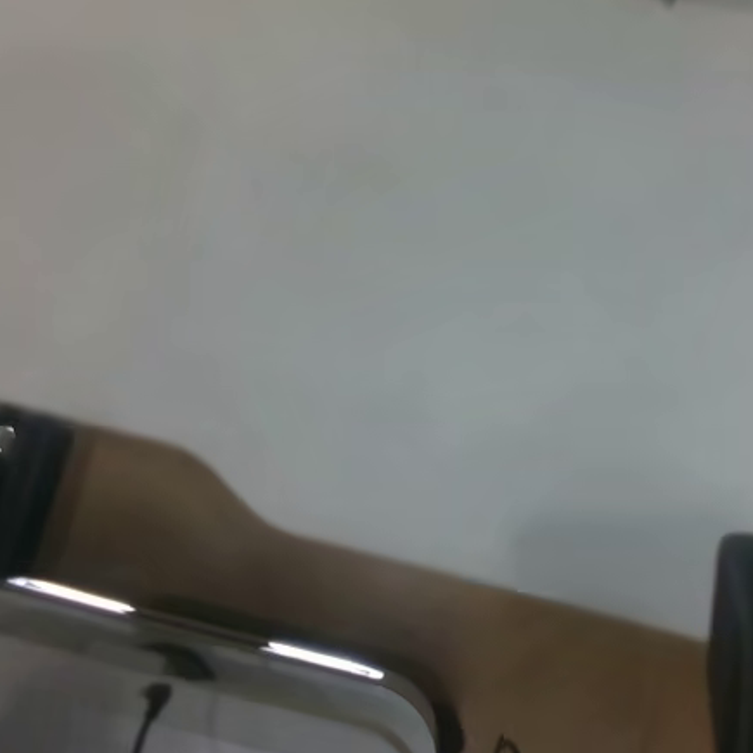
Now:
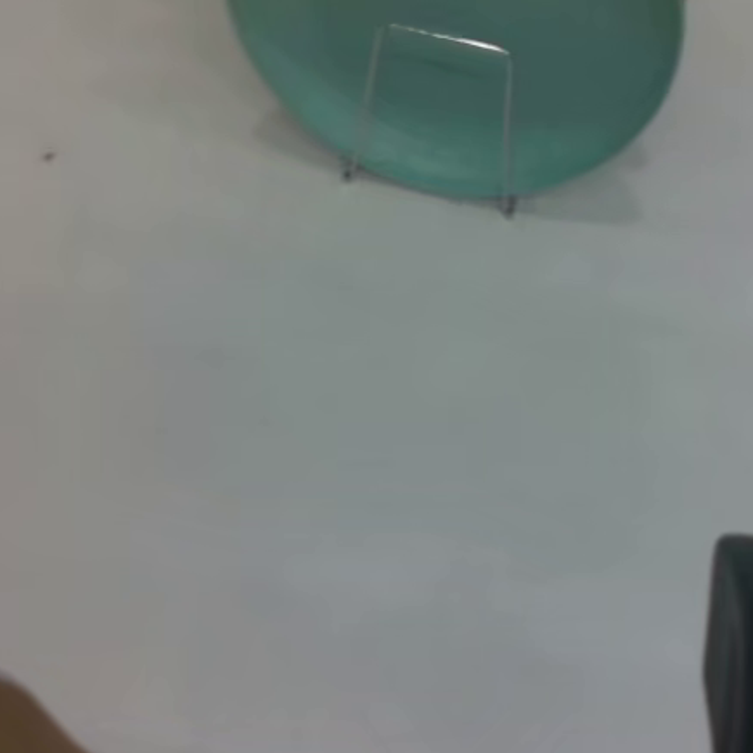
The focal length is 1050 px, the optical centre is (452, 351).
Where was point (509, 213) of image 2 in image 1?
[671, 0]
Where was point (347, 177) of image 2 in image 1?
out of view
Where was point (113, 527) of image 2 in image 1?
[268, 331]
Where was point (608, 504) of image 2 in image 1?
[732, 338]
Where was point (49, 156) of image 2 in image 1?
out of view
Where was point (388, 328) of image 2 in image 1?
[530, 137]
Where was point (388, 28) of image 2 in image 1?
out of view
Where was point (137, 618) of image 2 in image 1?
[293, 417]
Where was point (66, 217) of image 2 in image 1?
out of view
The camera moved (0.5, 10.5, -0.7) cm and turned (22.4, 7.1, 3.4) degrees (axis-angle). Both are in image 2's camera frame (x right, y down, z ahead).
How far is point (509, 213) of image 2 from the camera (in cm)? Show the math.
In image 1: (671, 0)
Lens distortion: small
Corrected for the turn = (671, 0) rotated by (-22.4, -7.1, -3.4) degrees = (521, 418)
Parallax in y = 418 - 213 = 205 px
Pixels from centre = 418 - 351 = 67 px
Depth = (focal length * move down - pixels from centre * move ahead) / parallax = (1050 * 10.5 - 67 * (-0.7)) / 205 = (11025 - (-46.9)) / 205 = 11071.9 / 205 = 54.0 cm
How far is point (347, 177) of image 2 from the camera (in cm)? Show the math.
In image 1: out of view, so can't triangulate
Depth ≈ 54.2 cm
